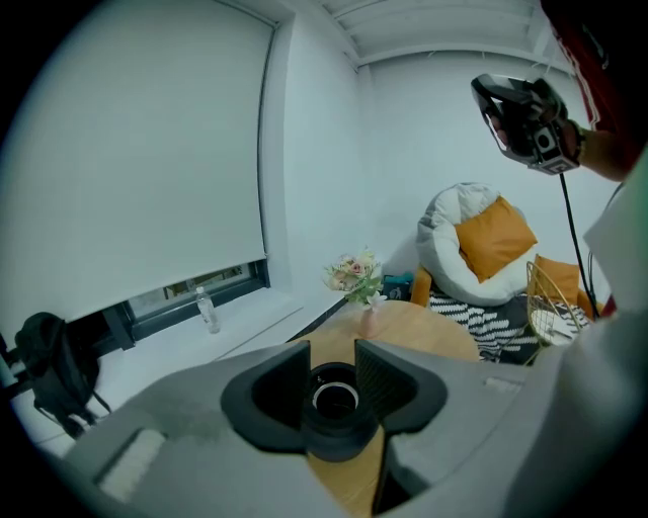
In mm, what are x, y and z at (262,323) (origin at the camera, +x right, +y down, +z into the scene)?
(-338, 335, 742)

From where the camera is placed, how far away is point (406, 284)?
51.90 inches

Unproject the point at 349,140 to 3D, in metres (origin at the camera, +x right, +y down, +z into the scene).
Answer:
(0.201, -1.037, 1.105)

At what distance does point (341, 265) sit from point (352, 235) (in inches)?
40.09

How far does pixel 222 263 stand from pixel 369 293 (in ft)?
2.402

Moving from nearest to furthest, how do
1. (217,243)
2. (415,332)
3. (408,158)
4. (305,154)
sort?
(415,332) → (217,243) → (305,154) → (408,158)

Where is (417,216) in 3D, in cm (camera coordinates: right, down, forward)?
(86.1, -42.0, 128.8)

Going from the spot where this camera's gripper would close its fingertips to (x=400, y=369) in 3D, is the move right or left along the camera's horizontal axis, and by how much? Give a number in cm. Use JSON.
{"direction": "right", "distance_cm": 2.8}

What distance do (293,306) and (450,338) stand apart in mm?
816

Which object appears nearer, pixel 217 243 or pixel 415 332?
pixel 415 332

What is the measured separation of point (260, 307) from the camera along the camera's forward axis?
2.693 feet

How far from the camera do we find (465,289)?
684mm

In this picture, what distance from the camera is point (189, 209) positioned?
21.13 inches

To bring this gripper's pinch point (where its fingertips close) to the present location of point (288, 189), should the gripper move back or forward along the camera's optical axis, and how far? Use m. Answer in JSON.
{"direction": "forward", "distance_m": 0.627}

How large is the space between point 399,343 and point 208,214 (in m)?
0.975

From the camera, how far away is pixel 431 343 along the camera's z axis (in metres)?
0.430

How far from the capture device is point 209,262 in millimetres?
654

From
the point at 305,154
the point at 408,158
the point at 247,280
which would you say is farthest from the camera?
the point at 408,158

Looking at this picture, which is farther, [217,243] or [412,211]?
[412,211]

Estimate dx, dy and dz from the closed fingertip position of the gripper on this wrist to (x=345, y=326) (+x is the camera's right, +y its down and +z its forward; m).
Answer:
(0.065, 0.198, 0.441)

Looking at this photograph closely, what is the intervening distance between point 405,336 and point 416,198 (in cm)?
127.6

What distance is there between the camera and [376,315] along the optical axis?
0.475 m

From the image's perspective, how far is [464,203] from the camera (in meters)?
0.772

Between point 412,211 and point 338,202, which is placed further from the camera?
point 412,211

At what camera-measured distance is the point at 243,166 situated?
0.696 m

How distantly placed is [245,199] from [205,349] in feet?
2.518

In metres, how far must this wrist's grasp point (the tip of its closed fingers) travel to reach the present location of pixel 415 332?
0.553
